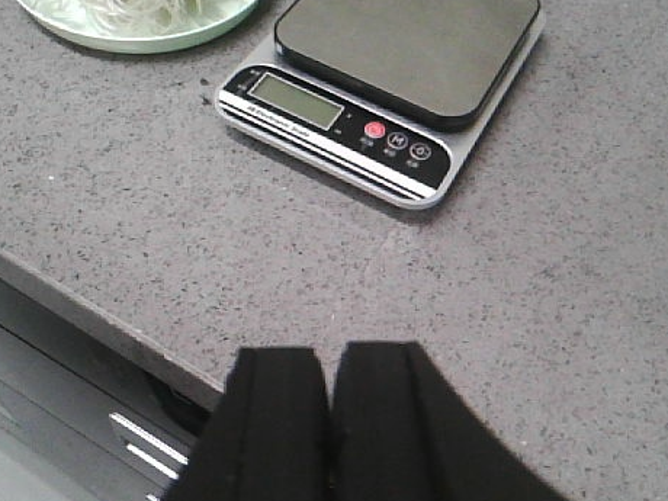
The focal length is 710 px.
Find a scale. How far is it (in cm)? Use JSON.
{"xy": [378, 82], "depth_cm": 41.6}
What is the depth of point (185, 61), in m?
0.466
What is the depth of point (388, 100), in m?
0.415
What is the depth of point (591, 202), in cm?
42.0
